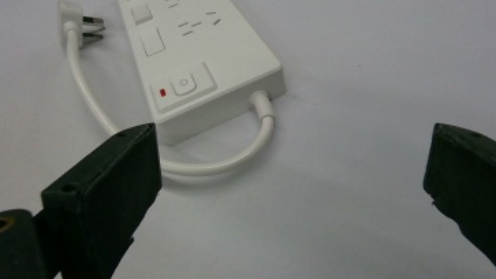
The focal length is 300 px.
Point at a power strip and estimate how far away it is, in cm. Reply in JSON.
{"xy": [208, 63], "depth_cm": 19.6}
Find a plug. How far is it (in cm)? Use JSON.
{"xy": [74, 21], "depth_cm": 24.6}
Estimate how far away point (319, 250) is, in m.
0.141
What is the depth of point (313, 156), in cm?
17.1
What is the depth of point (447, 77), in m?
0.193
